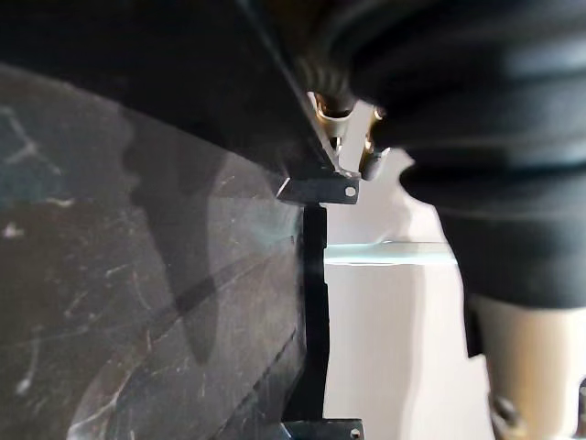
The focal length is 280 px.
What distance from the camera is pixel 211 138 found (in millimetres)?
91

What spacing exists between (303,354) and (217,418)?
10.7cm

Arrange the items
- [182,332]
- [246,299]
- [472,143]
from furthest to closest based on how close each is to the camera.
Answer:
[246,299], [182,332], [472,143]

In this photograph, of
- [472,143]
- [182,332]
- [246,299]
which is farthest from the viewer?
[246,299]

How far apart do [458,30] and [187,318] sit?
96 mm

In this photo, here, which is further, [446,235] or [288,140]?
[288,140]

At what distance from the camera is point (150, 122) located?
0.07 meters

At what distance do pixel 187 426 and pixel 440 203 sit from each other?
0.10 m

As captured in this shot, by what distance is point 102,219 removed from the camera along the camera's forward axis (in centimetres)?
6.0

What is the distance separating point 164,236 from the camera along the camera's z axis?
0.258 feet

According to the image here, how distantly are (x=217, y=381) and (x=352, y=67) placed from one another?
0.11m

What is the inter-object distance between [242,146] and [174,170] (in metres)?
0.03

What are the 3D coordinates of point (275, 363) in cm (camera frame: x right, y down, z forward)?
(-1.4, 7.3, 15.0)

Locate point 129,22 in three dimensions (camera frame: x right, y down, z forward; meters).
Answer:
(-0.027, -0.032, 0.042)

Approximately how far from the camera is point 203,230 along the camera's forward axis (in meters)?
0.10

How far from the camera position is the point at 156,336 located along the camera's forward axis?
75 mm

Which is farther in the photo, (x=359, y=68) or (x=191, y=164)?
(x=191, y=164)

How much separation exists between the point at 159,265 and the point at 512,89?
87mm

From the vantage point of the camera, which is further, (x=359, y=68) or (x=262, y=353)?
(x=262, y=353)

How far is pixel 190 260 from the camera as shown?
0.293 feet

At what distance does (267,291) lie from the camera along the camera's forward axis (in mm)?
146

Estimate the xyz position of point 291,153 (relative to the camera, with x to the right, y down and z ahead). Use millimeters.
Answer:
(-4, -31, 114)

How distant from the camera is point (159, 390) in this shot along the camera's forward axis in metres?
0.07
